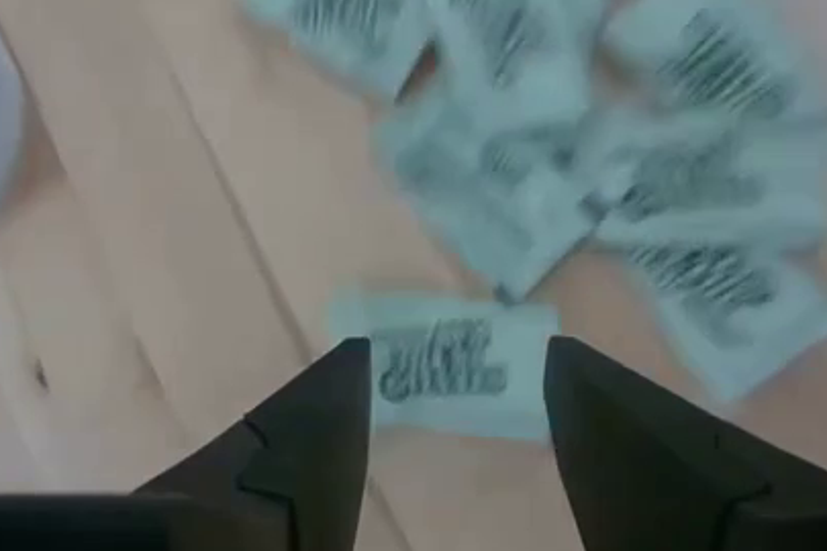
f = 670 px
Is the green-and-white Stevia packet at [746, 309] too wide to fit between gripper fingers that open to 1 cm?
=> Yes.
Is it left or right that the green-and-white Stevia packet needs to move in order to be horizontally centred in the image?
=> Left.
